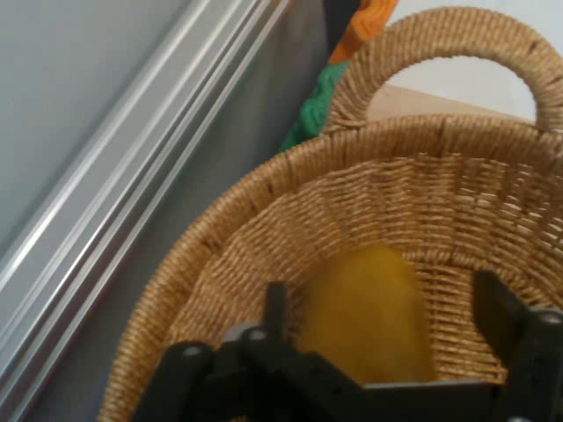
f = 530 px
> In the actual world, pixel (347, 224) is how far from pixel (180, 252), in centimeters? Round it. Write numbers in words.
nine centimetres
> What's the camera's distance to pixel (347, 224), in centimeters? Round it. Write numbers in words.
twenty-nine centimetres
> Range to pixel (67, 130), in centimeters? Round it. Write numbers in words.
thirty-six centimetres
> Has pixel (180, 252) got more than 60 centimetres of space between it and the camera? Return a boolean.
false
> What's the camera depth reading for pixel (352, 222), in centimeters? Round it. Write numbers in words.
twenty-nine centimetres
